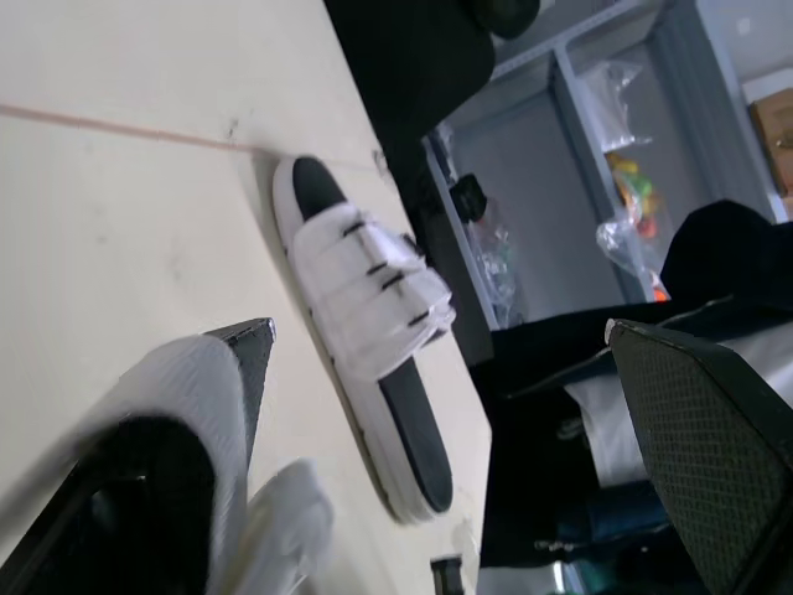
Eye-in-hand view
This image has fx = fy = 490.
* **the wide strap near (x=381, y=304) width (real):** 0.102 m
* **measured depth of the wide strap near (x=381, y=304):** 0.295 m
